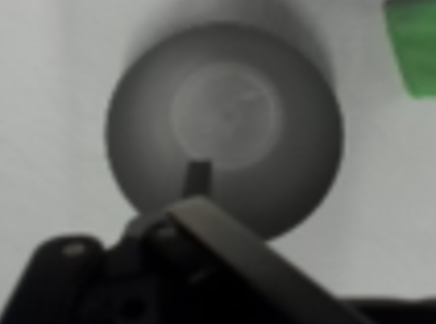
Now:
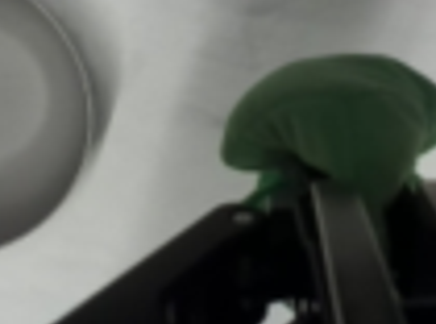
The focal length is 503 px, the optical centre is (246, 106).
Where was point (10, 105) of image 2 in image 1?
[252, 118]
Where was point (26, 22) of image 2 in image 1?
[256, 51]
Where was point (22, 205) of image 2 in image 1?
[286, 192]
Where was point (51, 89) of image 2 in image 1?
[281, 97]
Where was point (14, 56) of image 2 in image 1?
[248, 79]
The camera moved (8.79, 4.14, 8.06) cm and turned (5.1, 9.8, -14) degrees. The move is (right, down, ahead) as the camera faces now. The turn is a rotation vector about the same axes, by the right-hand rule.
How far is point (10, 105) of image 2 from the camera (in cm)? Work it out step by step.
Match in image 1: (252, 118)
Lens distortion: small
Corrected for the turn = (252, 118) rotated by (-5.1, -9.8, 14) degrees = (157, 154)
Shift in x = 157 - 10 = 147 px
Pixels from centre = 157 - 246 = -89 px
Depth = (focal length · move right - pixels from centre · move ahead) / shift = (503 · 8.79 - (-89) · 8.06) / 147 = (4421.37 - (-717.34)) / 147 = 5138.71 / 147 = 35.0 cm
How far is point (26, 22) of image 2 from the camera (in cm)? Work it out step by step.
Match in image 1: (256, 51)
Lens distortion: small
Corrected for the turn = (256, 51) rotated by (-5.1, -9.8, 14) degrees = (178, 89)
Shift in x = 178 - 26 = 152 px
Pixels from centre = 178 - 246 = -68 px
Depth = (focal length · move right - pixels from centre · move ahead) / shift = (503 · 8.79 - (-68) · 8.06) / 152 = (4421.37 - (-548.08)) / 152 = 4969.45 / 152 = 32.7 cm
